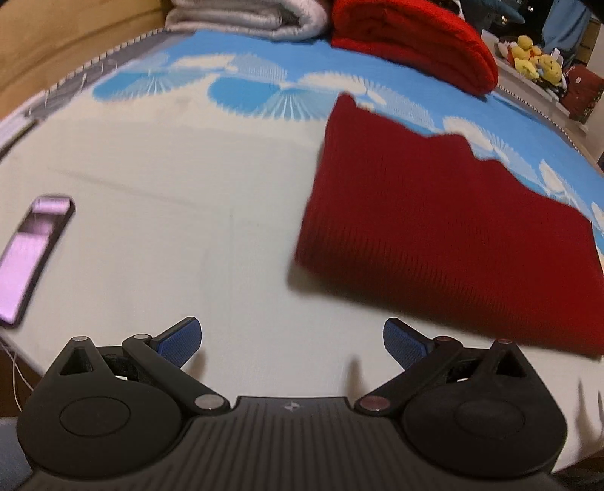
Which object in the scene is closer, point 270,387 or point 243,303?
point 270,387

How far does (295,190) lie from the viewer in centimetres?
28.9

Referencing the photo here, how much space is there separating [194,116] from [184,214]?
7.70 inches

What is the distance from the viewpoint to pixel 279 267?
23.3 centimetres

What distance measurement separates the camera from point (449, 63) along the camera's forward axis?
2.079ft

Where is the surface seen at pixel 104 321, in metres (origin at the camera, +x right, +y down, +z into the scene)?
(-0.153, 0.056, 0.182)

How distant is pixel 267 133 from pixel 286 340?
26.8cm

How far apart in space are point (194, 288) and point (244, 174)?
0.469ft

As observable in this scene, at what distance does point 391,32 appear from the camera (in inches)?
23.89

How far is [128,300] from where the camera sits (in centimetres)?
19.7

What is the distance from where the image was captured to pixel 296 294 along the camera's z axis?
0.724 feet

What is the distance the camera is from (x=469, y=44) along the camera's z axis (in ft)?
1.772

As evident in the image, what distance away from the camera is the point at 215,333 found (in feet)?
0.635

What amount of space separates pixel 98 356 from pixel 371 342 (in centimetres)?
18.7

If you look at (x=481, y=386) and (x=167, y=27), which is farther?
(x=167, y=27)

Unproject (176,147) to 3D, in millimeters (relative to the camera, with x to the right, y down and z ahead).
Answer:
(-147, -129, 311)

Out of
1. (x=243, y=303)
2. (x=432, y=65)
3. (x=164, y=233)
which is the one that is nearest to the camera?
(x=243, y=303)

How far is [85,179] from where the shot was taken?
26.7cm

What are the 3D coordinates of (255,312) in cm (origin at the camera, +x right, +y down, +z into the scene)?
(-3.0, 4.6, 20.8)

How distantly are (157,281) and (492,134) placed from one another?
2.439 ft

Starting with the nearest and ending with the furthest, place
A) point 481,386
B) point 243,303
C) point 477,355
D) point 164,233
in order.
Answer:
point 481,386 < point 477,355 < point 243,303 < point 164,233

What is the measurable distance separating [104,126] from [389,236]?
0.431m

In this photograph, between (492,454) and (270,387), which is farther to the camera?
(270,387)
